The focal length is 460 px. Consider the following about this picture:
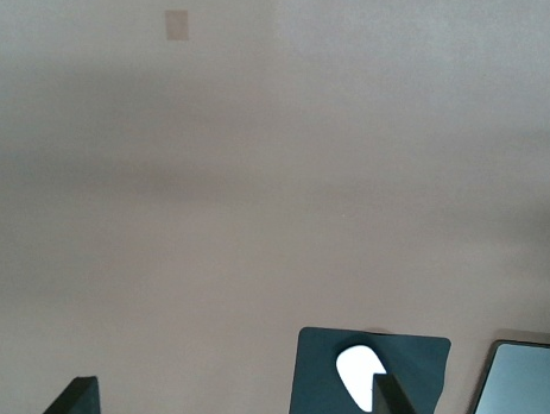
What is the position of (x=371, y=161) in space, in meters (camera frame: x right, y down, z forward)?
(0.111, -0.052, 0.532)

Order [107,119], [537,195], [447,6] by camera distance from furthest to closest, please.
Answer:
1. [537,195]
2. [107,119]
3. [447,6]

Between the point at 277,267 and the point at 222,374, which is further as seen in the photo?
the point at 222,374

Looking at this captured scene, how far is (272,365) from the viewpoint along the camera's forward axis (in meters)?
0.626

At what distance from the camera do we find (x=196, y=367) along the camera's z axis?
0.625 meters

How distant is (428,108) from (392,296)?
0.238m

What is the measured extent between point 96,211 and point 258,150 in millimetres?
208

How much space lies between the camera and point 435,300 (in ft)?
1.950

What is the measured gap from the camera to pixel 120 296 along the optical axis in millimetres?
587

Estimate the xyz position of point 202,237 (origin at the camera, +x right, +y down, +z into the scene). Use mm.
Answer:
(-88, 37, 561)

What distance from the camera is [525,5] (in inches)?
18.84

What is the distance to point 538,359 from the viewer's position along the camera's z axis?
619 mm

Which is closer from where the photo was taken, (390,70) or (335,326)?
(390,70)

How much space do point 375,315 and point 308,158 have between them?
0.229 meters

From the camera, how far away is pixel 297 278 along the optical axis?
0.581 metres

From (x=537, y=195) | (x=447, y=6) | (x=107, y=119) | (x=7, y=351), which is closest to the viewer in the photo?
(x=447, y=6)

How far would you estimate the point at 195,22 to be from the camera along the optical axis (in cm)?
48.0

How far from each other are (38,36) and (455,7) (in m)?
0.439

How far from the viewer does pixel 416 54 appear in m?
0.493

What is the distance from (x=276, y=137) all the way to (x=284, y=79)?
0.211 ft

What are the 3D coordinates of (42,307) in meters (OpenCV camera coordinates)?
(-0.303, 0.131, 0.591)

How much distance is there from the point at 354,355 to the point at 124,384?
12.63 inches

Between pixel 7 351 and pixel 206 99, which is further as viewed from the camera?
pixel 7 351
